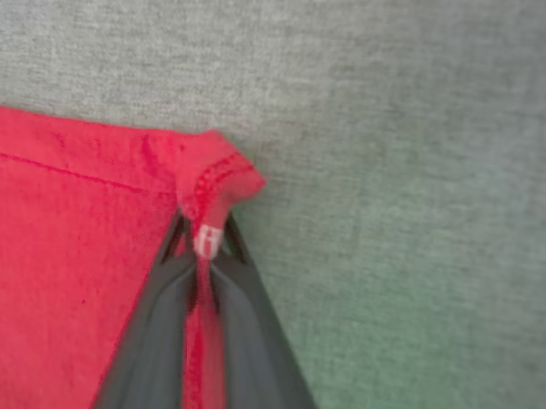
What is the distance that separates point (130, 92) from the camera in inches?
3.60

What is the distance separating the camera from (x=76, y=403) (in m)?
0.10

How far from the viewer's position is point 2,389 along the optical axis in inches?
3.96

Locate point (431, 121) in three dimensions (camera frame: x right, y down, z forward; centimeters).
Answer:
(3.8, -2.0, 9.3)

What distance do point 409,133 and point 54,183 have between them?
9.8cm

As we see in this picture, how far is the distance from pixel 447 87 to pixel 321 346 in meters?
0.07

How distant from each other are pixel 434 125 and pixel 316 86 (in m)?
0.03

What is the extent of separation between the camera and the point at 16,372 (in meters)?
0.10

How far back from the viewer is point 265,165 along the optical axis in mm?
94

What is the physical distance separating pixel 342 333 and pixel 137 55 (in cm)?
9.3

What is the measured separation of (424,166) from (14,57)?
0.12 meters

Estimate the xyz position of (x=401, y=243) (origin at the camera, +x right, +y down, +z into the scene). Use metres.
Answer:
(0.031, 0.009, 0.096)

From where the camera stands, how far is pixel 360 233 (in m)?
0.10

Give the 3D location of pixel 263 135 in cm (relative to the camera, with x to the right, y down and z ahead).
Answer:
(-0.2, -1.8, 9.3)

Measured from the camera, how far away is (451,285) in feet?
0.32

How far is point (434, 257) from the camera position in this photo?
9.7cm

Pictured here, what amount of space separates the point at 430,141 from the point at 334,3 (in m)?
0.04

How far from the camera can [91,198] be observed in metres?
0.10
